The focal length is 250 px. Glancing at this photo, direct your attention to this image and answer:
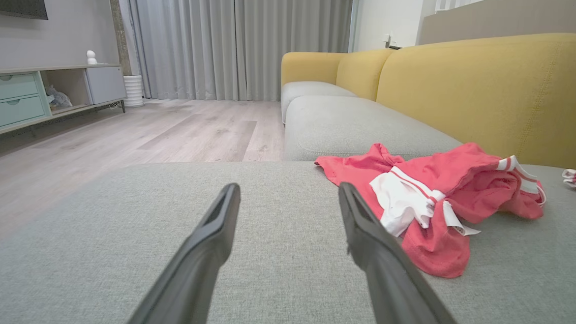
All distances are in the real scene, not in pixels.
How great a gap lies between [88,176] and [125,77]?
80.30 inches

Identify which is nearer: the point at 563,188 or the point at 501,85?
the point at 563,188

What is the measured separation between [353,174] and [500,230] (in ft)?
0.66

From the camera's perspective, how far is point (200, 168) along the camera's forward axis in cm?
45.3

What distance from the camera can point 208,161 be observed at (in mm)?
1477

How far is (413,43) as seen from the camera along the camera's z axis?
180.9cm

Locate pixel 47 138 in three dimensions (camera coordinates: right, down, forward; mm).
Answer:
(-1817, -179, 1807)

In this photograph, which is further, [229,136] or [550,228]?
[229,136]

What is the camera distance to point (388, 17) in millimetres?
2244

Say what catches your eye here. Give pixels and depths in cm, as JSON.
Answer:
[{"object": "low media cabinet", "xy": [19, 98], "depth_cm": 153.1}, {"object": "red garment", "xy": [435, 201], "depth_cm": 25.0}]

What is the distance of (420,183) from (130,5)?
426.0 cm

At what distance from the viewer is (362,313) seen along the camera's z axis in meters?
0.19

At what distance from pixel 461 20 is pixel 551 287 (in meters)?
1.60

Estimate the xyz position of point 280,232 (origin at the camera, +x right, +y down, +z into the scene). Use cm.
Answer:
(-0.8, 7.9, 27.7)

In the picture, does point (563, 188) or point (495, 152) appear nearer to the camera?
point (563, 188)

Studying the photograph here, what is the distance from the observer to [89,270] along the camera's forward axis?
0.738 ft

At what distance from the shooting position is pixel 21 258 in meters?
0.24

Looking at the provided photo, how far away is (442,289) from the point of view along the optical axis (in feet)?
0.69
